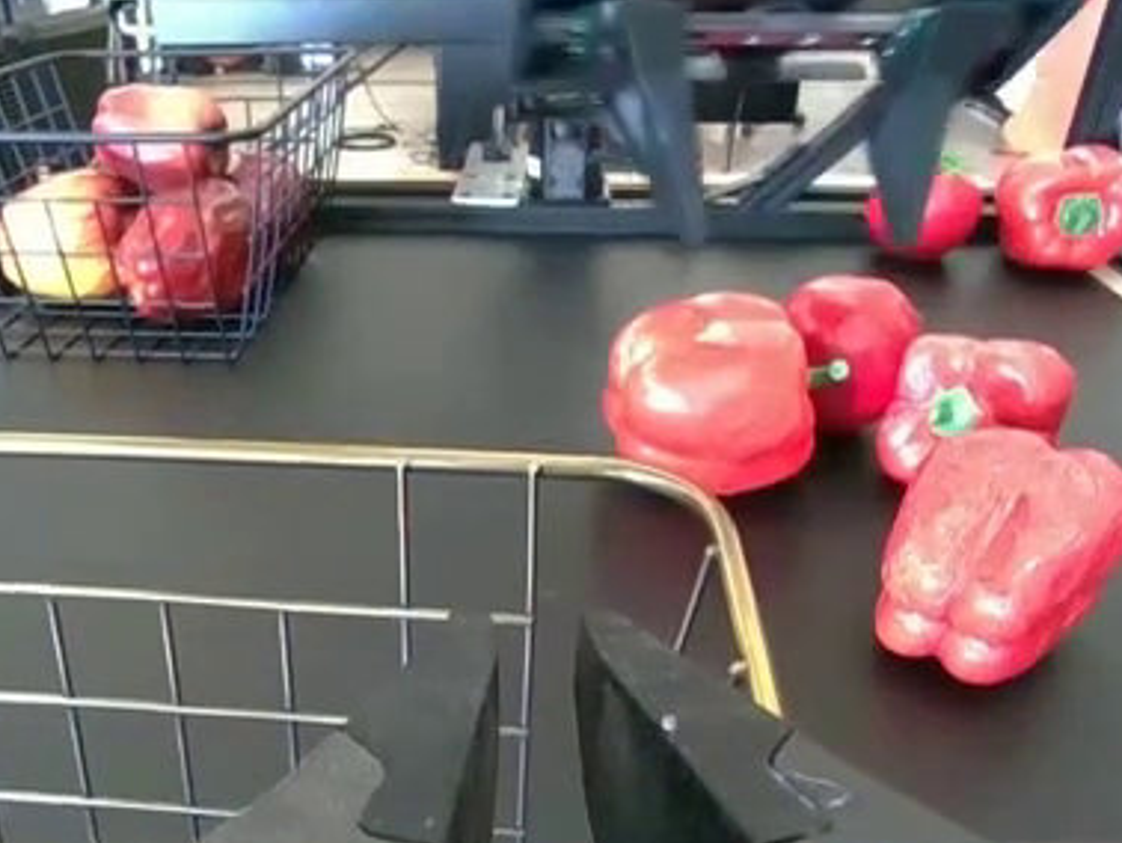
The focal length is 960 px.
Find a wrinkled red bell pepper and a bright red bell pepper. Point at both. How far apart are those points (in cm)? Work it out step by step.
Wrinkled red bell pepper: pixel (1073, 191), depth ≈ 61.1 cm
Bright red bell pepper: pixel (853, 319), depth ≈ 38.7 cm
Gap across the image ≈ 26.5 cm
Depth gap = 61.1 − 38.7 = 22.4 cm
Total distance = √(gap across the image² + depth gap²) = √(26.5² + 22.4²) = 34.7 cm
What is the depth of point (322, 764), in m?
0.069
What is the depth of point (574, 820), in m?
0.257
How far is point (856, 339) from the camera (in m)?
0.388
